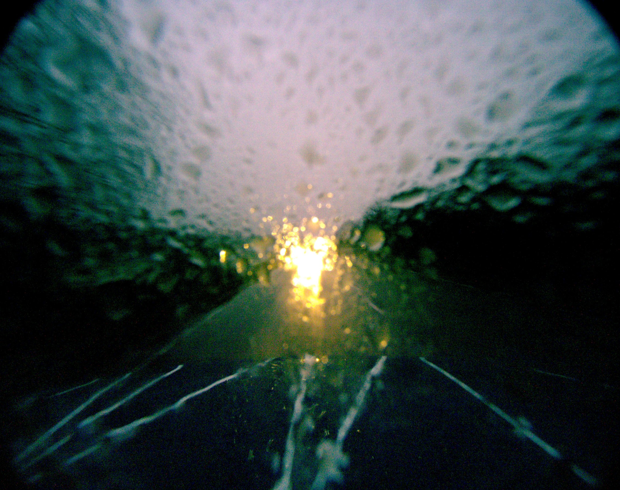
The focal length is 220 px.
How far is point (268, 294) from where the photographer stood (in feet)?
24.9

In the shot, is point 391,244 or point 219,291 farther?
point 391,244

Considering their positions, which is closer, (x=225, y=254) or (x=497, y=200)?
(x=497, y=200)

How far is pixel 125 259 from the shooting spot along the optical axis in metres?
10.7

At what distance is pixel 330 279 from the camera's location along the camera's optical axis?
1027cm

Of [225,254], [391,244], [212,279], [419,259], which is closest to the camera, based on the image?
[212,279]

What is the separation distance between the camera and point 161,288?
1527 centimetres

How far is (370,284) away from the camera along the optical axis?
9085 millimetres

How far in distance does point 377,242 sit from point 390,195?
1629 cm

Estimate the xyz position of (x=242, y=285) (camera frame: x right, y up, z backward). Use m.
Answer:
(-2.99, -1.66, -9.52)

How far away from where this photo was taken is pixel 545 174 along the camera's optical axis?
10.2 metres

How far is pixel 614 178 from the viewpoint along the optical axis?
854cm

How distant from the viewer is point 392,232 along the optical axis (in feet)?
99.5

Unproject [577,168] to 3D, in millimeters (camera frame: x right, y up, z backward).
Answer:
(10974, 3250, -8961)

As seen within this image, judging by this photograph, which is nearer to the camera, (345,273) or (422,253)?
(345,273)

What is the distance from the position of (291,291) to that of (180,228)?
1208 centimetres

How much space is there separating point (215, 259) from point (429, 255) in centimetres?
1692

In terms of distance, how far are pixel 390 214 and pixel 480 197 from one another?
1967cm

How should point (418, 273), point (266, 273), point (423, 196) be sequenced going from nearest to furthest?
point (418, 273), point (266, 273), point (423, 196)

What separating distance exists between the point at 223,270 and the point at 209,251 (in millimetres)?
3349

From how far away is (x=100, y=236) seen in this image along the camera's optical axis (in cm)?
1144

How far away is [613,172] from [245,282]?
1513 cm

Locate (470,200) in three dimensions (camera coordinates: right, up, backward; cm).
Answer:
(1086, 319, -1482)
